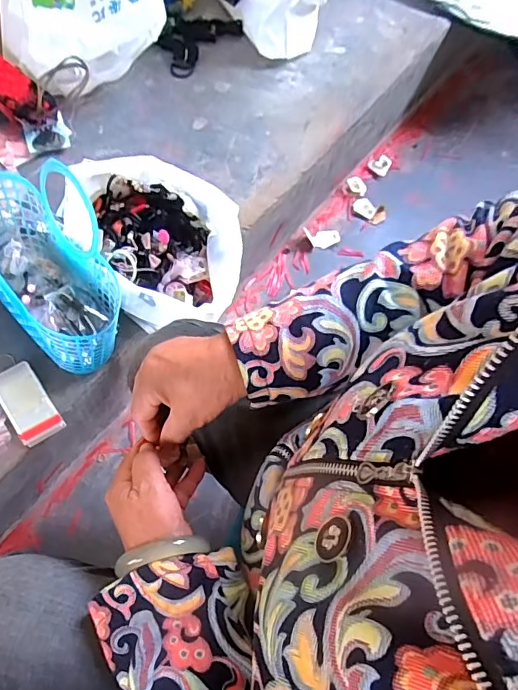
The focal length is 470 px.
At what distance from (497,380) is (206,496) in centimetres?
70.4

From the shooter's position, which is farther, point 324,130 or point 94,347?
point 324,130

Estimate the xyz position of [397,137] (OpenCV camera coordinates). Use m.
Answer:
(0.310, -0.468, 1.348)

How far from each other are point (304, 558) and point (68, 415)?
1.790ft

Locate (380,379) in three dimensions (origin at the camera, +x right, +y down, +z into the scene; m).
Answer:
(0.064, 0.024, 0.274)

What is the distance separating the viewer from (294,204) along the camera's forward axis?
1024 millimetres

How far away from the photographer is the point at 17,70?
3.113 feet

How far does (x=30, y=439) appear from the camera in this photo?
24.68 inches

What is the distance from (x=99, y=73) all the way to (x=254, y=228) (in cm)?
40.7

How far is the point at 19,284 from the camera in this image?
671 millimetres

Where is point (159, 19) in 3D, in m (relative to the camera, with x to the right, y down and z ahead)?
(-0.186, -0.532, 0.925)

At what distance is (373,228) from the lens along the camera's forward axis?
1.194m

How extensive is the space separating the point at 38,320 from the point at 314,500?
1.730 ft

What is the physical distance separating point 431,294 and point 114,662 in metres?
0.338

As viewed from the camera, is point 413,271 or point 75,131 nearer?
point 413,271

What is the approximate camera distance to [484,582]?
13.4cm

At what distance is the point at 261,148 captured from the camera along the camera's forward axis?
0.989 meters

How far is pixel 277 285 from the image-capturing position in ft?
3.526

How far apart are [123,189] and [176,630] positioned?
704 millimetres

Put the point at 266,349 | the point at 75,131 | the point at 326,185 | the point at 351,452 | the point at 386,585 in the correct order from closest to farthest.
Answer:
the point at 386,585
the point at 351,452
the point at 266,349
the point at 75,131
the point at 326,185

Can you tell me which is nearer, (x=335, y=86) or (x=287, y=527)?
(x=287, y=527)

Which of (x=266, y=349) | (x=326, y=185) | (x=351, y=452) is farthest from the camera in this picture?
(x=326, y=185)

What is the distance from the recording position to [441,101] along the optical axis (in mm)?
1431
